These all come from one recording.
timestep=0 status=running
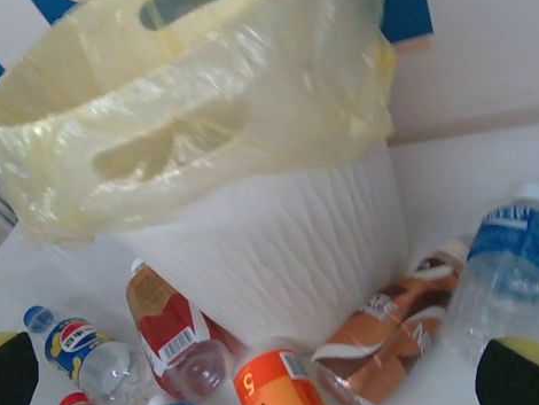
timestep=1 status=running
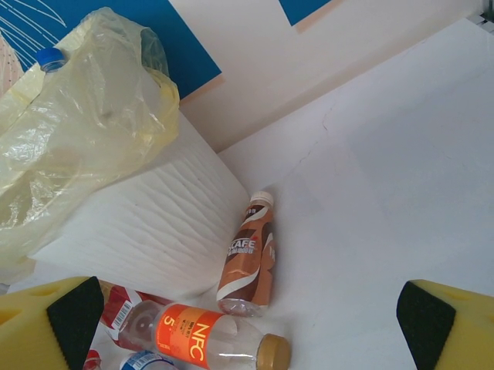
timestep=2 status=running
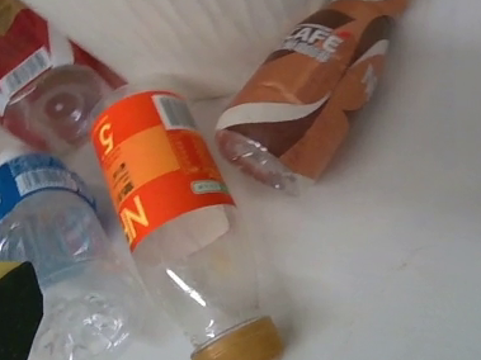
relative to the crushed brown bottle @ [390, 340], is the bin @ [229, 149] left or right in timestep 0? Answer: left
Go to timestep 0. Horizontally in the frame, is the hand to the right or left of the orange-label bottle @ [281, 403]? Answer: left
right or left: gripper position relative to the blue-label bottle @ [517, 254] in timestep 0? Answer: left
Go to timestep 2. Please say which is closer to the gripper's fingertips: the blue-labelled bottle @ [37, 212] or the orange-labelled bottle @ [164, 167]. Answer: the orange-labelled bottle
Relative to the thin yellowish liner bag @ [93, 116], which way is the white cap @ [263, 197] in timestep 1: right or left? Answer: right
